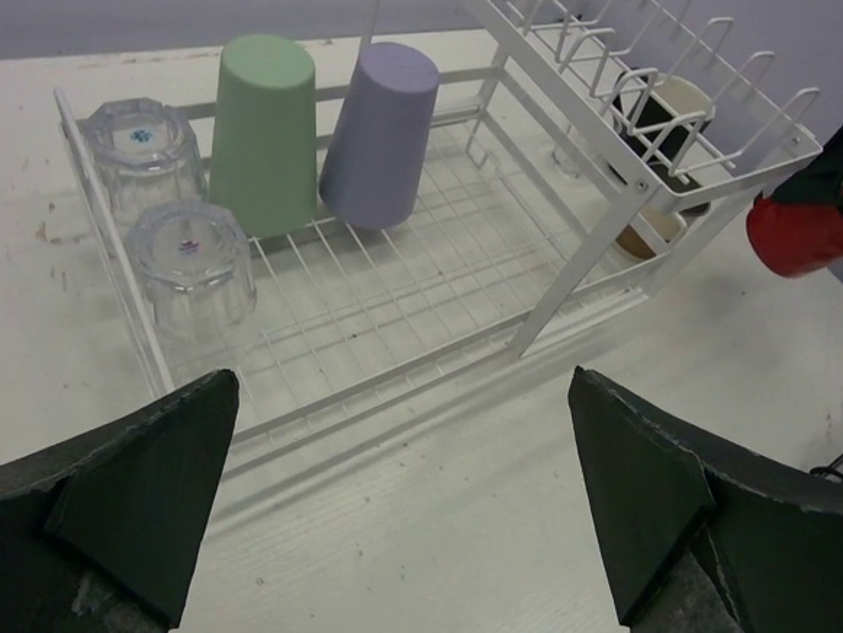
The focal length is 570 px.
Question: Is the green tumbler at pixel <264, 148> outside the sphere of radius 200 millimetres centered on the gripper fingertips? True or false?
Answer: True

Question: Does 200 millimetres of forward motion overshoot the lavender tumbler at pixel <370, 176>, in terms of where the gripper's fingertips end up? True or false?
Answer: False

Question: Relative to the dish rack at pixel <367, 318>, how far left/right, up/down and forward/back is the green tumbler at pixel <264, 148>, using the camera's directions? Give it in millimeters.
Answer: Left 61 millimetres, up 118 millimetres, back 96 millimetres

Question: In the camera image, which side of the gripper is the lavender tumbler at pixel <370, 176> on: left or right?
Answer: Left

